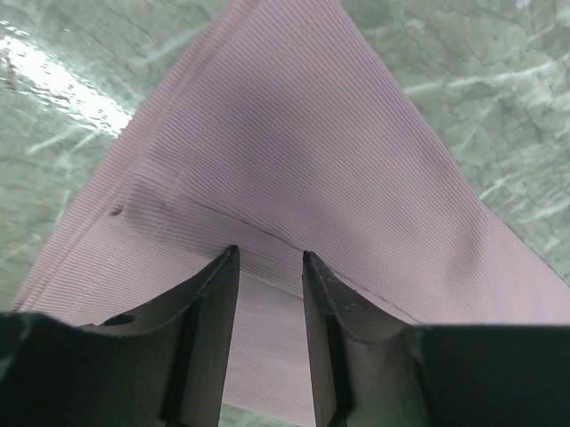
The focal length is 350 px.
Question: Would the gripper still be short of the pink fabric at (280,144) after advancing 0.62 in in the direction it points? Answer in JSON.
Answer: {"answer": true}

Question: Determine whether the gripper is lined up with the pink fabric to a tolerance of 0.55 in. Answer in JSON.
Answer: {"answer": false}

